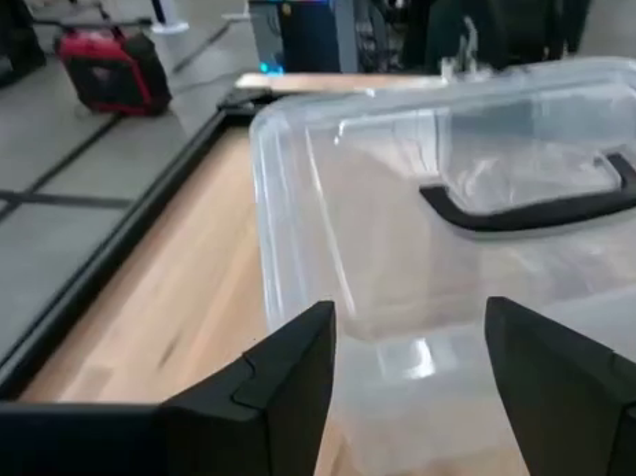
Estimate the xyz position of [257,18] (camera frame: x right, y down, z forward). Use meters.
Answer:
(-0.288, -1.068, 2.203)

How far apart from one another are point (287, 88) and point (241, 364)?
2.063ft

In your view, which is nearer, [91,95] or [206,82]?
[91,95]

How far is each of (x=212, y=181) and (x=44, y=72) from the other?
11.129ft

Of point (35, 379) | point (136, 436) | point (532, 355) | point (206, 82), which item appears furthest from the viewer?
point (206, 82)

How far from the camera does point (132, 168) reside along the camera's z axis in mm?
2166

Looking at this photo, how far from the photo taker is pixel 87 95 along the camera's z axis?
8.107 feet

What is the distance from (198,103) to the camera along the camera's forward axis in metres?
2.633

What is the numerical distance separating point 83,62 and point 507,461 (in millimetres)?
2622

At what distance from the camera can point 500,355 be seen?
92 millimetres

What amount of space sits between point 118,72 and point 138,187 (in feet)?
2.195

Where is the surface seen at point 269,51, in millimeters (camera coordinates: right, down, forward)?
(-237, -944, 2287)

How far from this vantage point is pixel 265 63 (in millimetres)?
2357

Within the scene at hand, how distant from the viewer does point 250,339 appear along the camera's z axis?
13.59 inches

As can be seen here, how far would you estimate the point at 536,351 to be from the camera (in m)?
0.076

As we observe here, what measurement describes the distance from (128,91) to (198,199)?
84.66 inches

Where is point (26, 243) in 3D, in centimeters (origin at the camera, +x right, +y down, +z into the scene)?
(-113.0, 2.2, 186.4)

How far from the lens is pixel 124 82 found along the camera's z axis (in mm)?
2327

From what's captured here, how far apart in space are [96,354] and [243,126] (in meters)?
0.357

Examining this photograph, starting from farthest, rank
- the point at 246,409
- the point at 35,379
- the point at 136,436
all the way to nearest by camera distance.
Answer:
the point at 35,379 → the point at 246,409 → the point at 136,436

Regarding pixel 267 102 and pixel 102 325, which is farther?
pixel 267 102

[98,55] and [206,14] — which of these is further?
[206,14]

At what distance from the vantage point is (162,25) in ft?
11.836
